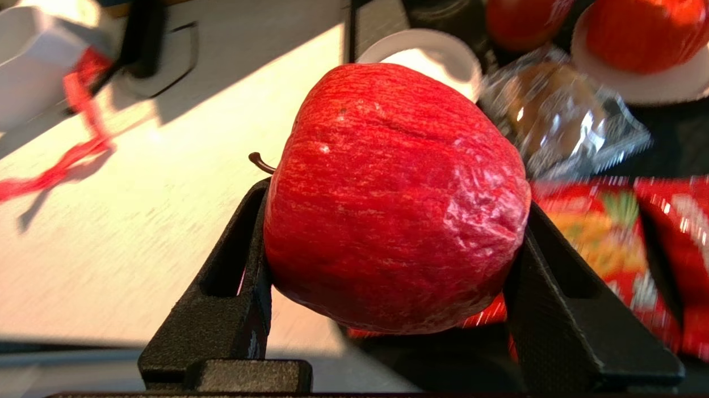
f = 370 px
depth of the surface at <546, 195> ... 23.6 centimetres
camera depth of the surface at <625, 23> ... 24.0 centimetres
the surface at <79, 106> camera distance ... 39.1 centimetres
straight-line distance the surface at <546, 195> to the surface at <531, 164> ... 2.4 centimetres
the surface at <682, 60> z distance from camera ... 24.7 centimetres
the surface at <625, 23> distance from the surface at <79, 106> ... 49.8 centimetres
distance from camera to the surface at <30, 25> ... 40.0 centimetres
the surface at <682, 60> → the surface at <613, 11> length ... 5.9 centimetres
